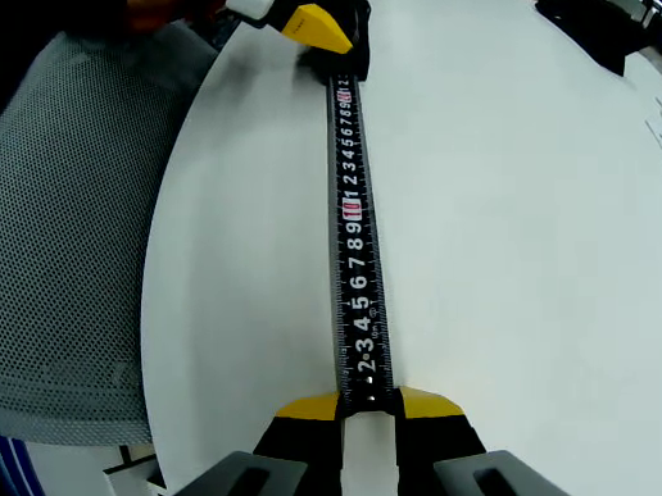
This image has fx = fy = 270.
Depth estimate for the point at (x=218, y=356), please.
I'd estimate 14.1 centimetres.
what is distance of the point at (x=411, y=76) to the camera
Looks like 19.3 centimetres.
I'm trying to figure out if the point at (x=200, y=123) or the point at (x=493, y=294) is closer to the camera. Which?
I'd say the point at (x=493, y=294).
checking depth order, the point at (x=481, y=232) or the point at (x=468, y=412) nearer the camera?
The point at (x=468, y=412) is closest.
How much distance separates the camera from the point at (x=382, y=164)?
Around 16.4 centimetres.
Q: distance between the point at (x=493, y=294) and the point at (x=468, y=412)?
Looks like 6.6 centimetres.
